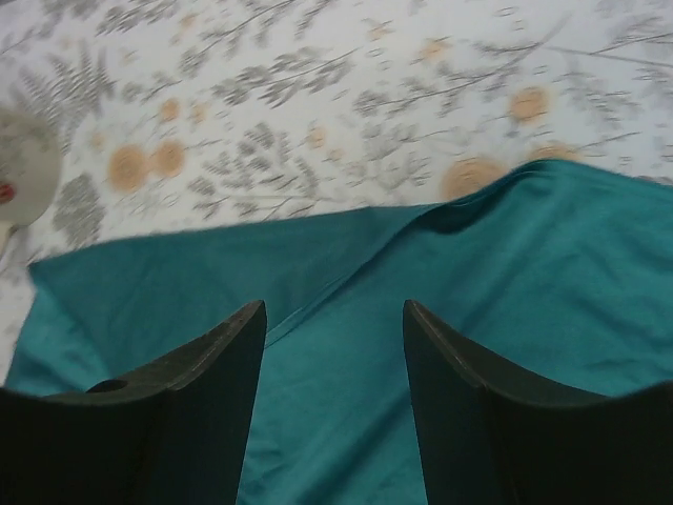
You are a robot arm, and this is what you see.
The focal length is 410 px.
Operator: the depth at the point at x=13, y=311, in mm? Reply in plain English.
Robot: The depth at the point at x=13, y=311 is 357 millimetres.
Operator: Out of the point at x=325, y=482 and the point at x=585, y=385, which is closer in? Reply in plain English.
Robot: In the depth comparison of the point at x=325, y=482 and the point at x=585, y=385, the closer one is the point at x=585, y=385.
Operator: Range to the point at x=651, y=66, in mm? Reply in plain English.
Robot: Measured from the camera, the point at x=651, y=66 is 214 millimetres away.
Operator: The point at x=381, y=484 is how far from the camera, in mm? Reply in plain English.
Robot: The distance between the lens and the point at x=381, y=484 is 246 millimetres.
Operator: Check: the point at x=641, y=233 nearer than 110 millimetres to camera? Answer yes or no.
Robot: no
Operator: camera to the point at x=17, y=367 distance pls
Measure in mm. Reply in plain English.
Robot: The distance between the lens and the point at x=17, y=367 is 350 millimetres.
Operator: Please give distance of the point at x=641, y=233 from the point at x=651, y=66. Measure in mm. Reply in plain English.
Robot: The point at x=641, y=233 and the point at x=651, y=66 sit about 88 millimetres from each other.
